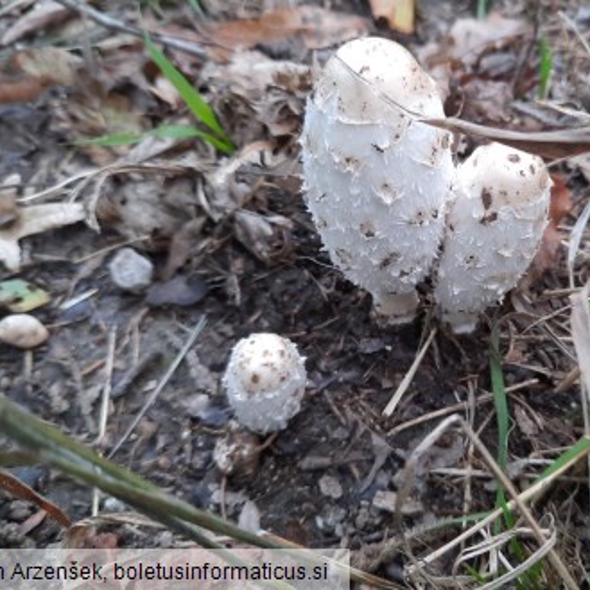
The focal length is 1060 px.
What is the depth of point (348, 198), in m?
0.392
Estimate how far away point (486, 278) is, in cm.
41.9
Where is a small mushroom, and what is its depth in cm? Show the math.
Location: (377, 171)
Edge pixels: (366, 38), (391, 321)
Apparent size = sqrt((391 - 366)^2 + (321 - 38)^2) = 284 px
True size ≈ 10.4 cm
Depth = focal length * true size / apparent size = 1060 * 10.4 / 284 = 38.8 cm
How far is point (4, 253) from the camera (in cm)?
48.5
